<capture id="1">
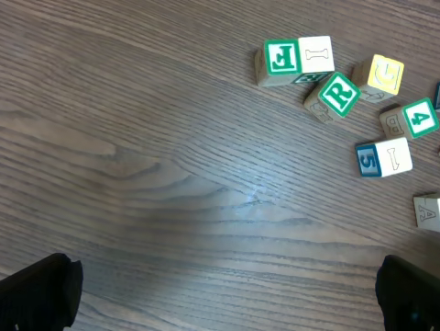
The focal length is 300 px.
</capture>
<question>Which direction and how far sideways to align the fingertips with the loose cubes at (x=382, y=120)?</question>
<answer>Close to 158 mm right.</answer>
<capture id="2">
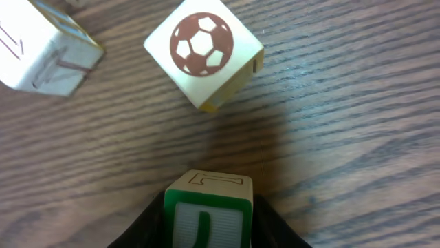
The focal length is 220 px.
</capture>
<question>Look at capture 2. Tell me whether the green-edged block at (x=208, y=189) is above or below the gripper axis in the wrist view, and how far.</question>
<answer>Approximately 19 mm up.</answer>
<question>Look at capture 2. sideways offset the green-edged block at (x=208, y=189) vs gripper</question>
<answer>Probably 3 mm left.</answer>
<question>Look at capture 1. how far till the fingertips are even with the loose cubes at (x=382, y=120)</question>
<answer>Estimated 205 mm.</answer>
